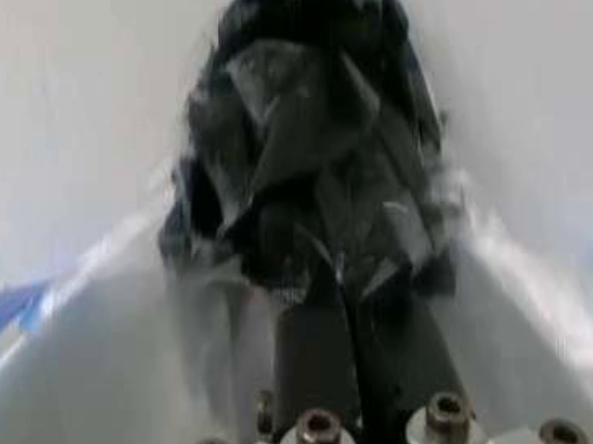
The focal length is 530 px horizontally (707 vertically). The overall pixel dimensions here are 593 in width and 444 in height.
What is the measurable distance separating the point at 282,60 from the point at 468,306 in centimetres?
7.2

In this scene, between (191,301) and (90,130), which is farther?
(90,130)

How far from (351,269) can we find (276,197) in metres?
0.024

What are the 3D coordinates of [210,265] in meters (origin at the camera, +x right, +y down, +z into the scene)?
(-0.025, 0.010, 0.153)

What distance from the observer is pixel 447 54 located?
0.179 metres

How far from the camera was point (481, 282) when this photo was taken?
5.83 inches

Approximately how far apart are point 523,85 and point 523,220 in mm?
32

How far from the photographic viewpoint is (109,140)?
203mm

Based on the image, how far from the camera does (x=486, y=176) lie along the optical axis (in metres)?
0.175

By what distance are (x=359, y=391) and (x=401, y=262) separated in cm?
3.4

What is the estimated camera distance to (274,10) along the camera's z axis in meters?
0.152

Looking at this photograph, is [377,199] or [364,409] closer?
[364,409]

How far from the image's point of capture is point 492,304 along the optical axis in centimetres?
14.7

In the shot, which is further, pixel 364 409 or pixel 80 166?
pixel 80 166

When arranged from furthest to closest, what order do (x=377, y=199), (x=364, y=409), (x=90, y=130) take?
(x=90, y=130), (x=377, y=199), (x=364, y=409)

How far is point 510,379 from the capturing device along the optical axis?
14.2 centimetres

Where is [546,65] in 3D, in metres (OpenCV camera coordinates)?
(0.080, -0.037, 0.173)

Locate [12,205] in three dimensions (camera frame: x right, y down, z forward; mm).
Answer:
(-114, -5, 211)

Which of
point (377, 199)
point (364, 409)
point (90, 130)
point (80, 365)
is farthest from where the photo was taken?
point (90, 130)

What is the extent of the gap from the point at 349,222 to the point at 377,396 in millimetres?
39

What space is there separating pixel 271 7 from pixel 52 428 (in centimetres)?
11.6

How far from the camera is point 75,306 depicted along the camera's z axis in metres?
0.161

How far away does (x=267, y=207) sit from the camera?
0.132 meters
